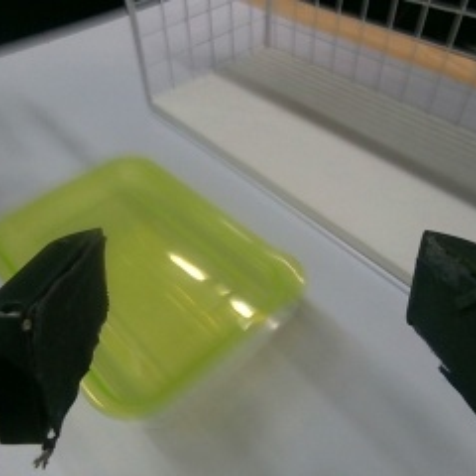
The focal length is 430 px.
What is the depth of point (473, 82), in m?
0.393
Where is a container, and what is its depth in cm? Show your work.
Position in the image: (143, 272)
Edge pixels: (78, 176), (215, 359)
Size in pixels = √((215 − 78)² + (359 − 176)²) = 229 px
Physical size ≈ 13.7 cm
Depth = focal length × physical size ÷ size in pixels = 430 × 13.7 ÷ 229 = 25.7 cm
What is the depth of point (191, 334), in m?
0.243
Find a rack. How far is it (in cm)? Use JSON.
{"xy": [431, 90], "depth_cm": 38.6}
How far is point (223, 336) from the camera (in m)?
0.241
